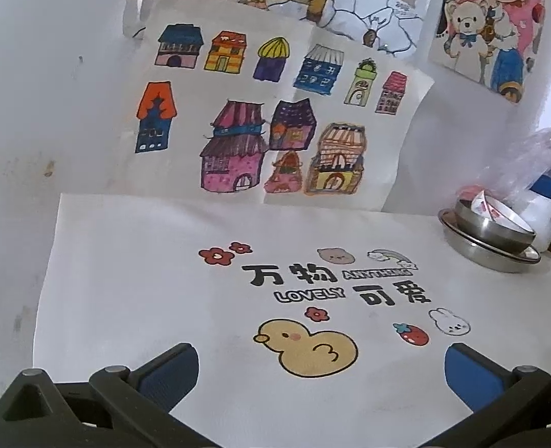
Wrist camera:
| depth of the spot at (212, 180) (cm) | 46.6 |
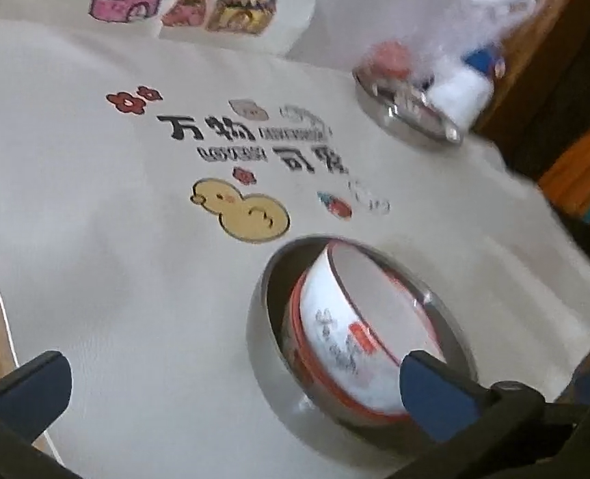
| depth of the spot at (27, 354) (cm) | 18.9 |
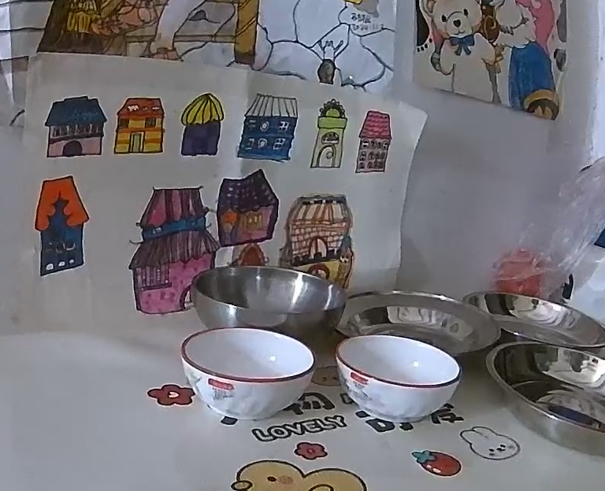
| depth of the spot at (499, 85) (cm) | 67.1 |
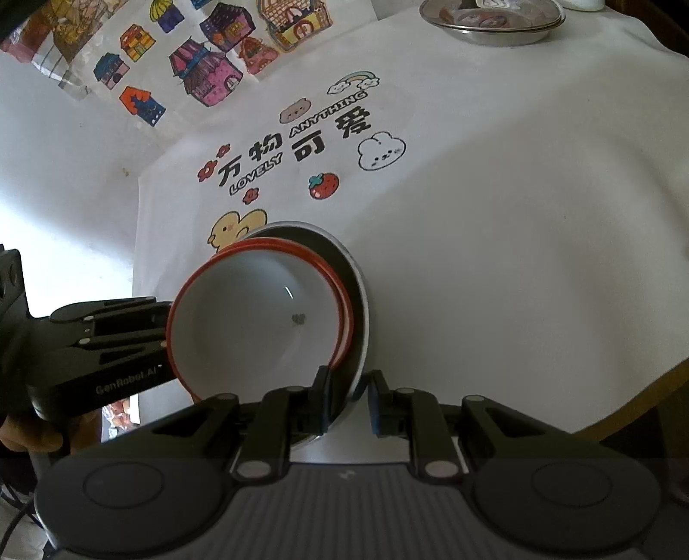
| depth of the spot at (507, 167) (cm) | 19.5 |
